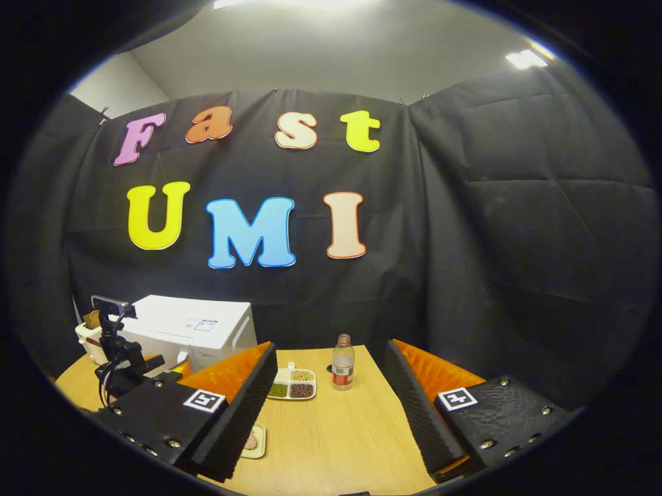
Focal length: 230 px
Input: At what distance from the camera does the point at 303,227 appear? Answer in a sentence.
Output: The distance from the camera to the point at 303,227 is 0.842 meters.
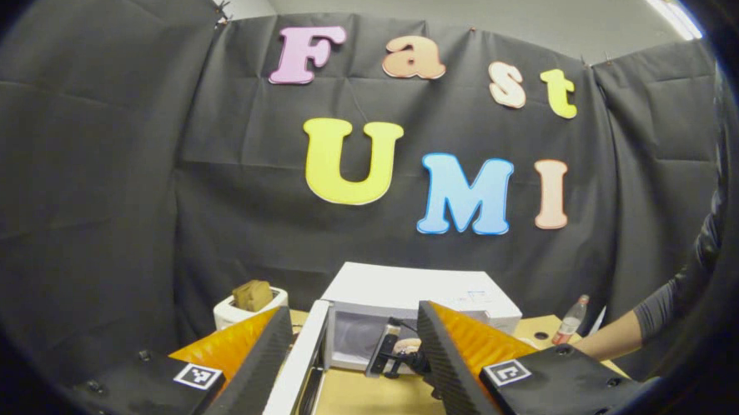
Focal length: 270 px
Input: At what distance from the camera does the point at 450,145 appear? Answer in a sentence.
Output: The distance from the camera to the point at 450,145 is 0.926 meters.
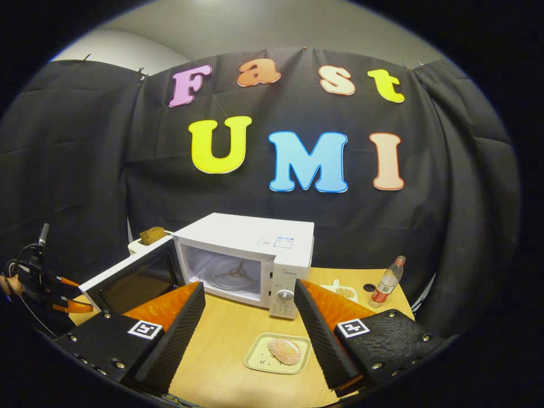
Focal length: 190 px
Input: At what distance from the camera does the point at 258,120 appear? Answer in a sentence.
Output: The distance from the camera to the point at 258,120 is 0.735 meters.
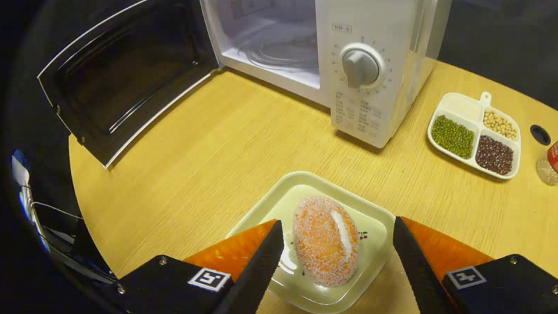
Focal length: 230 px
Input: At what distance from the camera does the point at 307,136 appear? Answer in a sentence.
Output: The distance from the camera to the point at 307,136 is 0.301 meters.
